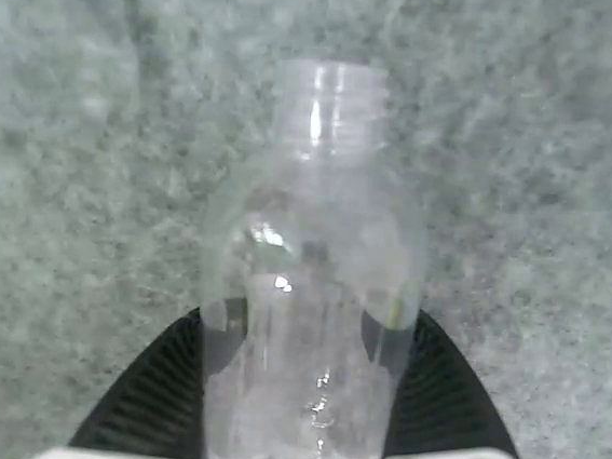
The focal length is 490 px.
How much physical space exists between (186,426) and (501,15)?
101 mm

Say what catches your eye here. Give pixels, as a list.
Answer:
- uncapped clear plastic bottle (320, 208)

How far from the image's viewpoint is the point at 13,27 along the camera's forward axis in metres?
0.101

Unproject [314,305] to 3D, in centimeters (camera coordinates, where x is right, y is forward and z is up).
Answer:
(0.2, 11.2, -1.7)

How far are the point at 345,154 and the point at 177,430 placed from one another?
62 millimetres

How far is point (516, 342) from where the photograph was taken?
0.132m

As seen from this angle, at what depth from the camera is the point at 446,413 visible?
0.089 meters

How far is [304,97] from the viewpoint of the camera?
0.335 ft

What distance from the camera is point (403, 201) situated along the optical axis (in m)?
0.111

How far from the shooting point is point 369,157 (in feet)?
0.345

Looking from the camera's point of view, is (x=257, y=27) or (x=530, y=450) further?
(x=530, y=450)

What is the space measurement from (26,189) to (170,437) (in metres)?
0.068

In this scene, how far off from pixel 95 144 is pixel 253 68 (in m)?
0.039

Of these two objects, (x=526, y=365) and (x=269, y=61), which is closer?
(x=269, y=61)

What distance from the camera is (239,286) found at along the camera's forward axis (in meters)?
0.112

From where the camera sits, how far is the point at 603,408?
141 mm

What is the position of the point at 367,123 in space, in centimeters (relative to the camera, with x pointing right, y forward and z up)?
(1.3, 10.3, 2.3)
